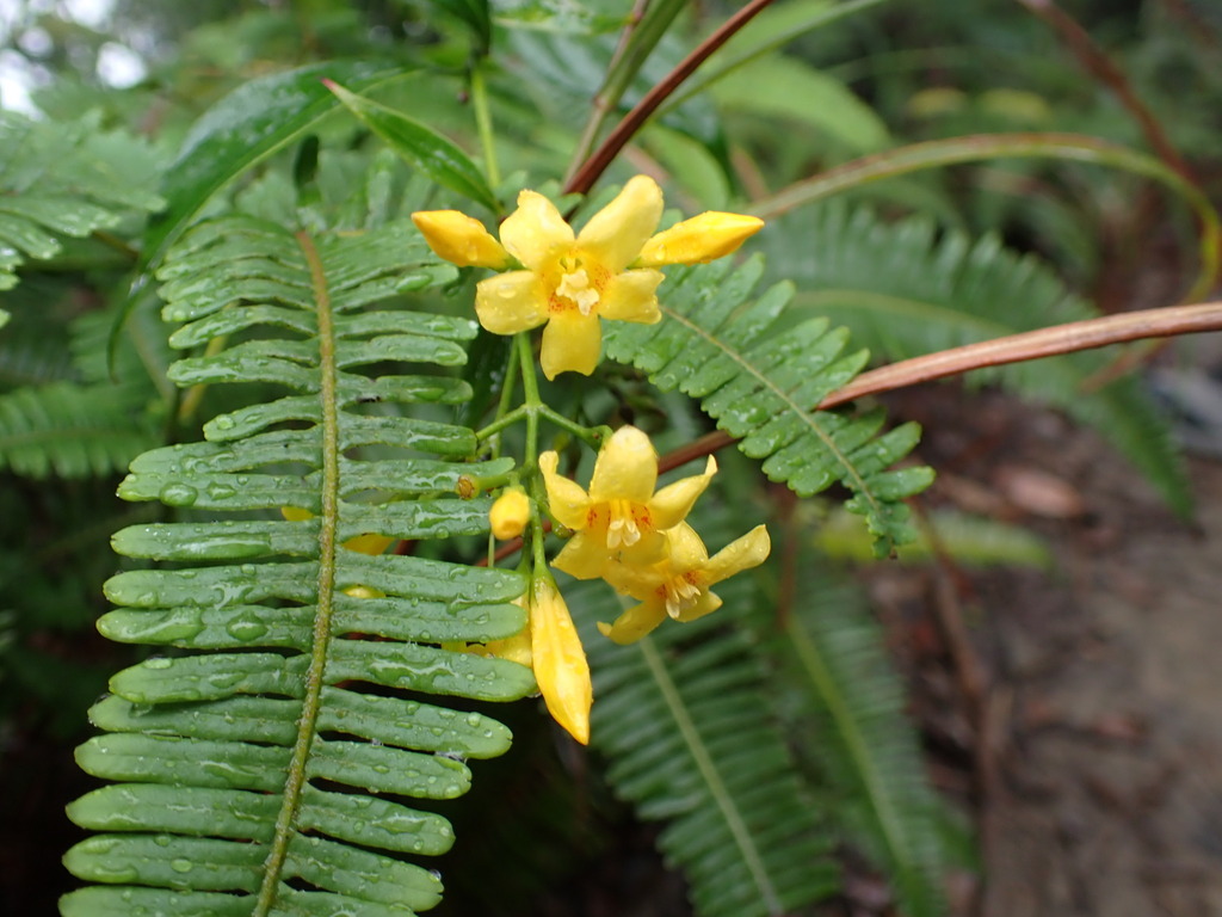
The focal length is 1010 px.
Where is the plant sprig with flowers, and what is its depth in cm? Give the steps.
Position in the image: (627, 459)
Edge pixels: (554, 204), (588, 737)
Size in pixels = √((588 − 554)² + (737 − 204)²) = 534 px
Real size ≈ 6.6 cm
Depth = focal length × real size / size in pixels = 1010 × 6.6 / 534 = 12.5 cm
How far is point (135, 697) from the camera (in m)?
0.106
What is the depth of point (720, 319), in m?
0.145
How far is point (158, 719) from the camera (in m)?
0.108
